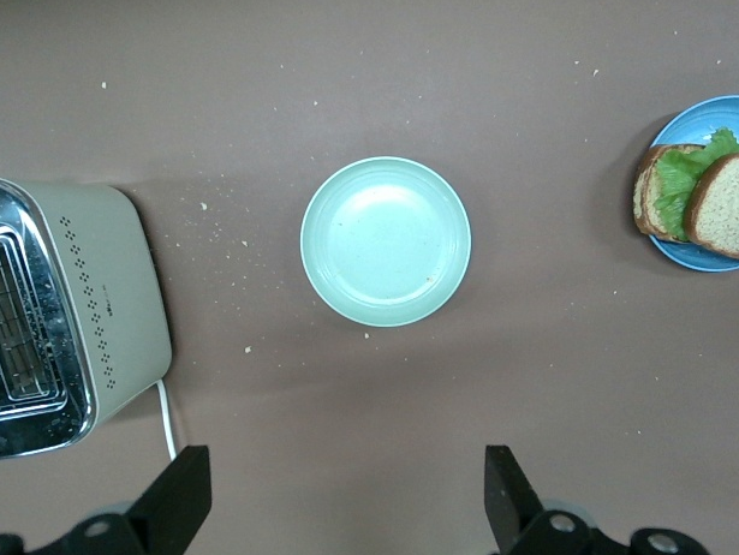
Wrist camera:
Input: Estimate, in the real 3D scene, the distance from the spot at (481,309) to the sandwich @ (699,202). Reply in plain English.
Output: The estimated distance from the sandwich @ (699,202) to the spot at (481,309) is 0.26 m.
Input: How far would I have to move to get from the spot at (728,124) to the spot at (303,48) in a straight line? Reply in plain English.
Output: The real-world distance between the spot at (728,124) and the spot at (303,48) is approximately 0.50 m.
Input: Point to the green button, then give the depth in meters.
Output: The camera can't see the green button from here.
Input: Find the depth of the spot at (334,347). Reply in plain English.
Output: The distance between the camera and the spot at (334,347) comes out to 0.59 m.
